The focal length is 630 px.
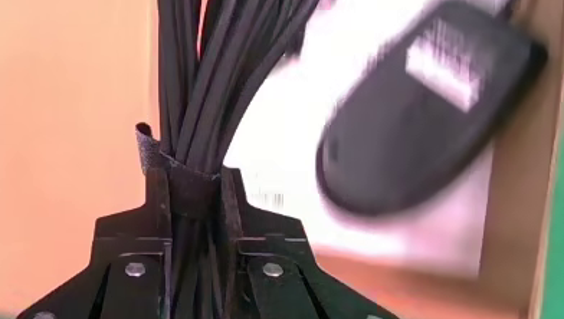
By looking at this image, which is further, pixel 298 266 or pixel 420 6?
pixel 420 6

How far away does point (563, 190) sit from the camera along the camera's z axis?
0.883 feet

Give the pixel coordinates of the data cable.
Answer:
(215, 58)

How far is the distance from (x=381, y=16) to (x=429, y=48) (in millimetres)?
34

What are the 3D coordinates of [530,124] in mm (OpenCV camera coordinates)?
(94, -13, 267)

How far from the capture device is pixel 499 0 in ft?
0.885

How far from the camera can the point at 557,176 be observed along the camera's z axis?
0.269m

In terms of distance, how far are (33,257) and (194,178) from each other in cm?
21.4

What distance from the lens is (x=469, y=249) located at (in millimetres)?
279

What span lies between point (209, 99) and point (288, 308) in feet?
0.198

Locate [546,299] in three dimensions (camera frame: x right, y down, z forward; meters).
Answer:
(0.103, 0.057, 0.273)

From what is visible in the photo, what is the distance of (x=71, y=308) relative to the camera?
0.105m

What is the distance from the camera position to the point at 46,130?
0.318 meters

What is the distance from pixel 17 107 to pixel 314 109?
16.0cm

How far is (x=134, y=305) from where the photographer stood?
10.6 cm

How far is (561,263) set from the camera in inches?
10.61

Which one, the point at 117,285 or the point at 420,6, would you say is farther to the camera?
the point at 420,6

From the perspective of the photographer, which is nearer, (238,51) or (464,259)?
(238,51)
